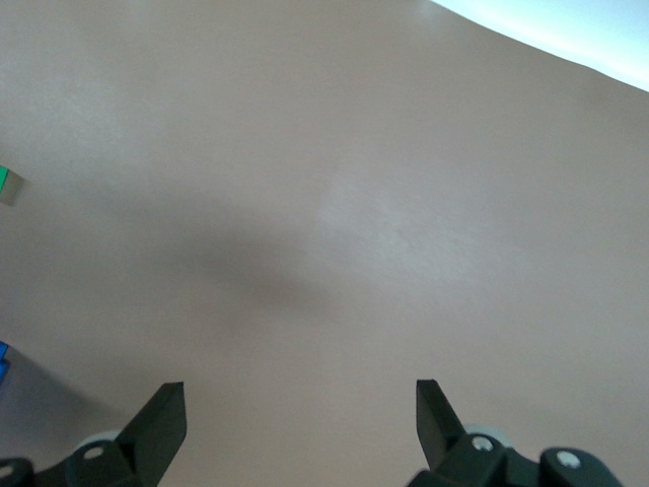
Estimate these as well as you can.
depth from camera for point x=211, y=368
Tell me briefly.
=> Measured from the camera, point x=211, y=368 is 45.5 cm away.
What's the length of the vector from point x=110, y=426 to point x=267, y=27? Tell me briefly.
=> The vector from point x=110, y=426 to point x=267, y=27 has a length of 49.6 cm.
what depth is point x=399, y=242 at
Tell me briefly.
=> Relative to the camera, point x=399, y=242 sits at a depth of 44.7 cm.
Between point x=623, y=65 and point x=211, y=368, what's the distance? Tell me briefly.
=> The real-world distance between point x=623, y=65 and point x=211, y=368 is approximately 58.2 cm.
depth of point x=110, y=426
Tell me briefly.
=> Looking through the camera, point x=110, y=426 is about 45.8 cm away.
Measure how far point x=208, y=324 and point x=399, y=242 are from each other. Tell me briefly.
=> The straight-line distance between point x=208, y=324 and point x=399, y=242 is 23.8 cm.
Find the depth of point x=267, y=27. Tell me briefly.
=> Relative to the camera, point x=267, y=27 sits at a depth of 44.0 cm.
